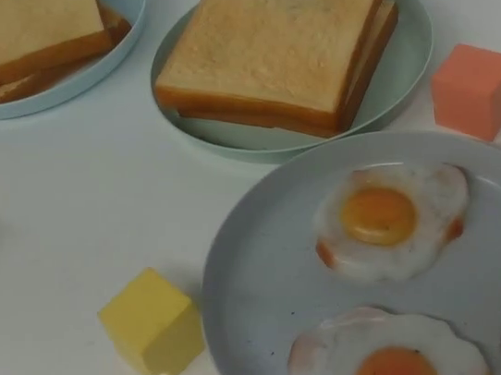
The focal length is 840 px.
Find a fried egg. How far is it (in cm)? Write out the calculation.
Location: (379, 362)
Edge pixels: (288, 360), (484, 360)
Size in the image = 484 - 288 = 196 px
Physical size ≈ 8.8 cm
Depth = focal length × physical size / size in the image = 840 × 8.8 / 196 = 37.7 cm
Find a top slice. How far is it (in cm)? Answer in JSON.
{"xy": [26, 28], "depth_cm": 61.2}
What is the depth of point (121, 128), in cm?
55.8
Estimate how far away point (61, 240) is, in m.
0.50
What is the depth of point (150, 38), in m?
0.63
